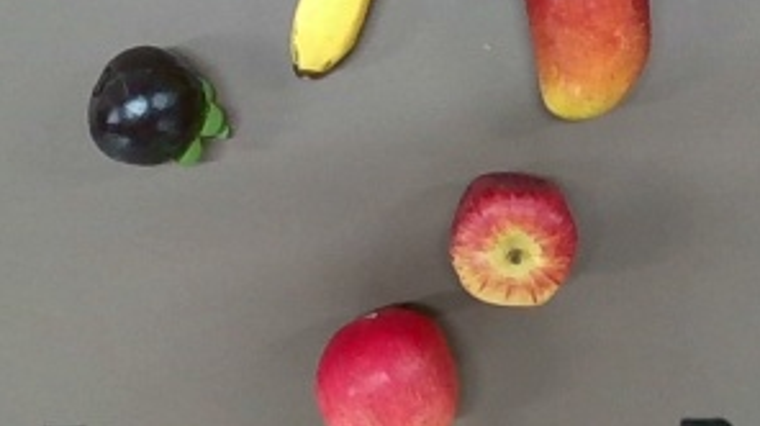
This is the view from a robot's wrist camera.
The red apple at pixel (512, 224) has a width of 62 mm.
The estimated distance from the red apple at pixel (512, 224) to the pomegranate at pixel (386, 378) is 106 mm.
